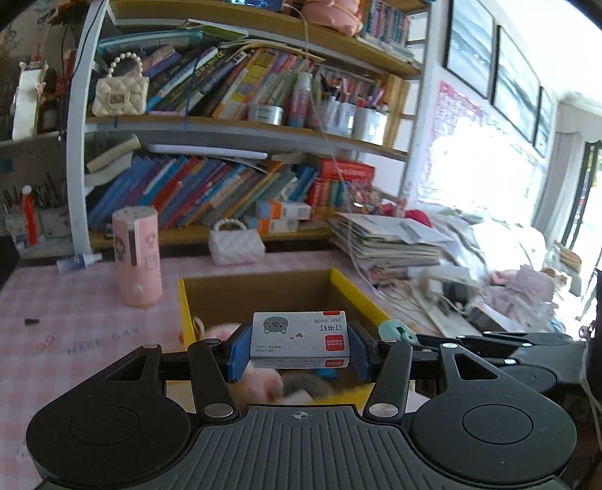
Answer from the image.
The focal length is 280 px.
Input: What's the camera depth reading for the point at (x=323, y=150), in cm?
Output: 97.3
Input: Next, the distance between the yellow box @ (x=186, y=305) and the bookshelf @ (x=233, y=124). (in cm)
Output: 46.4
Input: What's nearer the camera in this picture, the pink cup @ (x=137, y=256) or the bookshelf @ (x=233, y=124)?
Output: pink cup
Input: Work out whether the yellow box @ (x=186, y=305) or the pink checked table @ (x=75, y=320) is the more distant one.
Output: pink checked table
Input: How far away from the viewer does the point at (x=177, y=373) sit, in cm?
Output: 8.7
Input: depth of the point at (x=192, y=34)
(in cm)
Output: 43.7
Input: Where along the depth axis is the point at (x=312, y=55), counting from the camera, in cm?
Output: 62.1
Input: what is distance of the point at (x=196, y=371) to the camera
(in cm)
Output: 7.7
